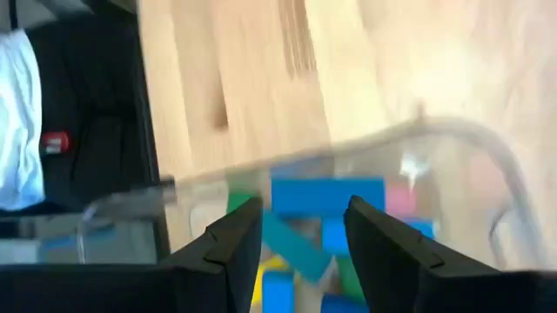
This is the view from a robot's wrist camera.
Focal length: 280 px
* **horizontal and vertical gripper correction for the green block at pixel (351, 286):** 4.4 cm to the right, then 11.3 cm down.
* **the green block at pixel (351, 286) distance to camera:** 21.7 cm.
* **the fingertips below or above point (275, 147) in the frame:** Below.
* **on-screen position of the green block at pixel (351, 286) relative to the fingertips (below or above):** Below.
